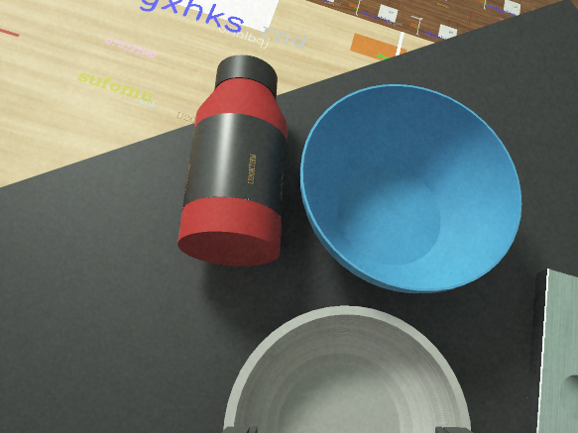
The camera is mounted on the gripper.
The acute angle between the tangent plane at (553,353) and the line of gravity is 90 deg.
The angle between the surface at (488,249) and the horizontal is 67 deg.
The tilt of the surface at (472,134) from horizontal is 75 deg.
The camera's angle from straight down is 24 deg.
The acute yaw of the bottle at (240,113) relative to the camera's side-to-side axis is 87 deg.
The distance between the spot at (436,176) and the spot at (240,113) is 4 inches.
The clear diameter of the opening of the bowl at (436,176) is 4 inches.
